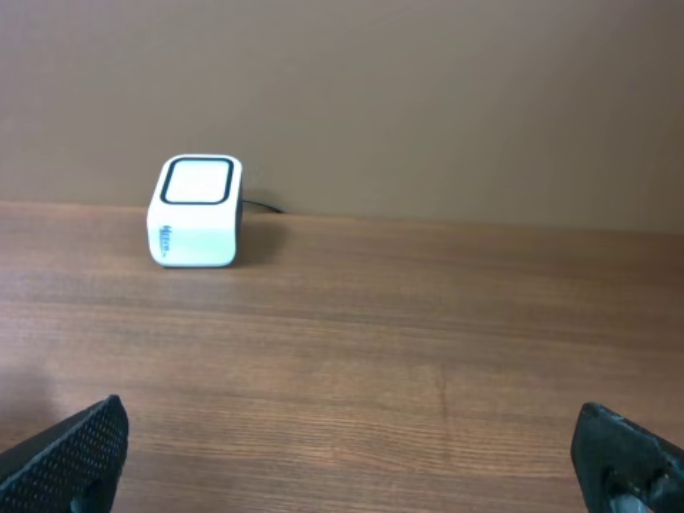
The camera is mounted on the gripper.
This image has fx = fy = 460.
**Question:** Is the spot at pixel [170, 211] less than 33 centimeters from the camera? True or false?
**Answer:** False

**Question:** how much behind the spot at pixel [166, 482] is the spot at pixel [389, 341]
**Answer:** Around 12.4 centimeters

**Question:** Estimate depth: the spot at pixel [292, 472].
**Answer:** Around 28.2 centimeters

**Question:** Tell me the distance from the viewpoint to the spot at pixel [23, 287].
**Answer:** Around 45.4 centimeters

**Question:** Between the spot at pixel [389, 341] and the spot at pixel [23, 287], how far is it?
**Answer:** Around 36.0 centimeters

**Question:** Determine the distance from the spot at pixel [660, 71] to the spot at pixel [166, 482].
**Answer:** Around 64.4 centimeters

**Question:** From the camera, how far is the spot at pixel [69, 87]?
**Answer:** Around 57.2 centimeters

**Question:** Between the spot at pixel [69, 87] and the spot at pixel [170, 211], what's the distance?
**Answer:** Around 24.7 centimeters

